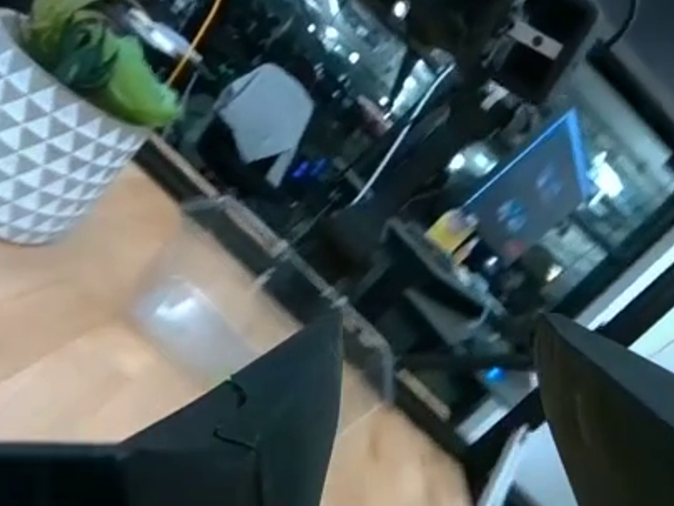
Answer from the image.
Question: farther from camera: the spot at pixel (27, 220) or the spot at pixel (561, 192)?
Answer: the spot at pixel (561, 192)

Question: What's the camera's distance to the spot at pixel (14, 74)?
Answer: approx. 14.4 in

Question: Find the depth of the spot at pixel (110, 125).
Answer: approx. 15.6 in

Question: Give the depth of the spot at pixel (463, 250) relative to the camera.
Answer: approx. 58.2 in

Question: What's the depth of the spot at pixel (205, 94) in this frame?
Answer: approx. 127.4 in

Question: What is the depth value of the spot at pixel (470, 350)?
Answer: approx. 46.5 in

